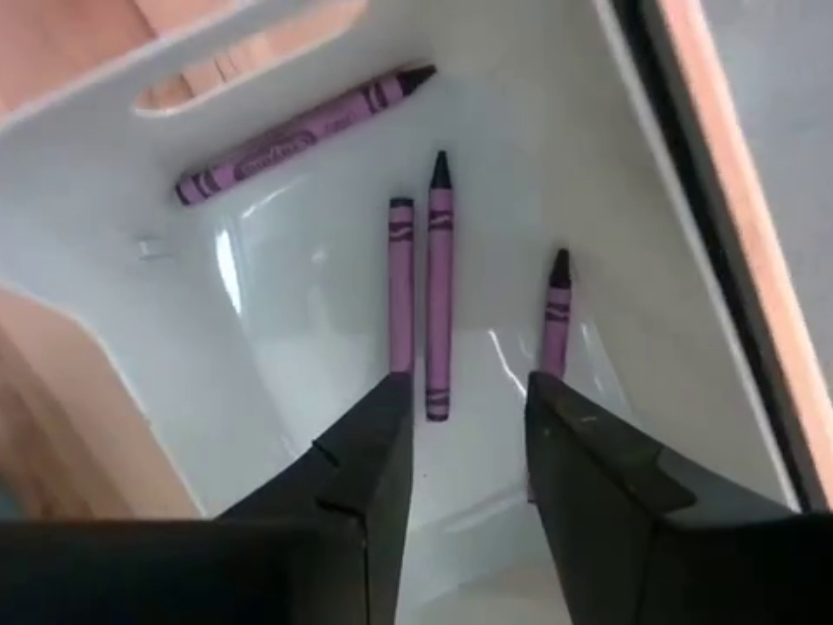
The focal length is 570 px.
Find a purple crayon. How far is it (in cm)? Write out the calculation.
Location: (313, 127)
Endpoints: (177, 195), (433, 67)
Size in pixels = sqrt((433 - 177)^2 + (195 - 67)^2) = 286 px
Actual size: about 9.1 cm
Distance = focal length * actual size / size in pixels = 570 * 9.1 / 286 = 18.1 cm
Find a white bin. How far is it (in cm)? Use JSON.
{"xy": [224, 292], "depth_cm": 19.2}
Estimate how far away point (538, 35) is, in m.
0.136
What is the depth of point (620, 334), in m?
0.182
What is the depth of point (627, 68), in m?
0.115
